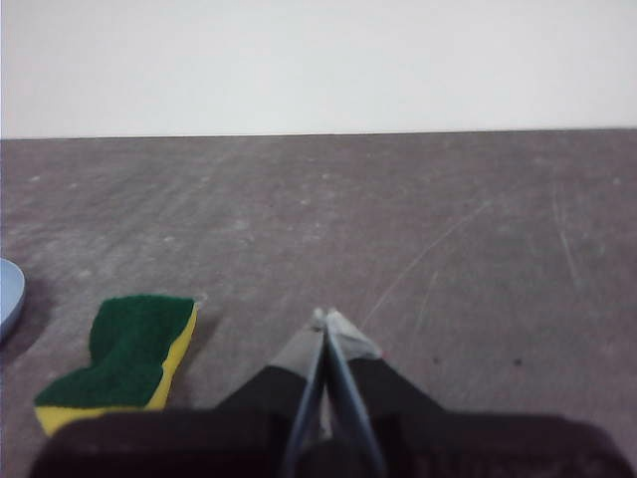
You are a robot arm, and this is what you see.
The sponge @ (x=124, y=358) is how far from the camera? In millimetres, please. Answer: 279 mm
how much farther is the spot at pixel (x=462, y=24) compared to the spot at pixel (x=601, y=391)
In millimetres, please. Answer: 393 mm
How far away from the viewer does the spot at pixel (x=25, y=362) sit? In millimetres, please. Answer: 323 mm
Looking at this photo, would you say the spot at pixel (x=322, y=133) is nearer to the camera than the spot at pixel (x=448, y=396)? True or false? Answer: false
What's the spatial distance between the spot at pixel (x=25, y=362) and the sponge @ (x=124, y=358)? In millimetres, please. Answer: 103 mm
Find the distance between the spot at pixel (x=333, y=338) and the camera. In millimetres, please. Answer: 111 mm
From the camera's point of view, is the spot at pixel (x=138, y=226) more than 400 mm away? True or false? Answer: true
